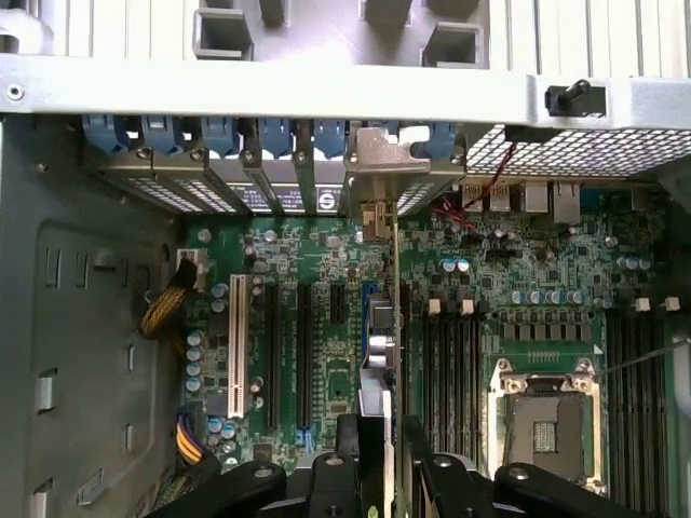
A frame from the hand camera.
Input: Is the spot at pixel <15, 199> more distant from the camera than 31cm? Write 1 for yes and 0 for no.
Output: 0
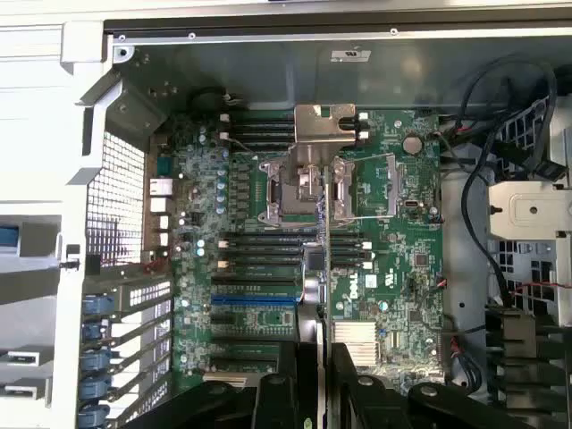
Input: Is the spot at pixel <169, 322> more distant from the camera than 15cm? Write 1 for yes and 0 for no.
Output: 1
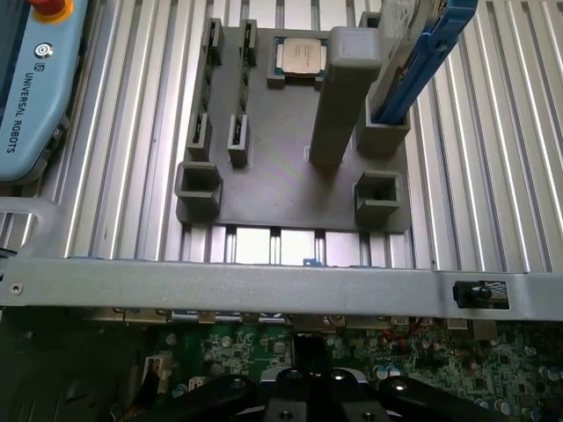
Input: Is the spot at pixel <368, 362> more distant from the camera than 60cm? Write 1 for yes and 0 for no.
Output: 0
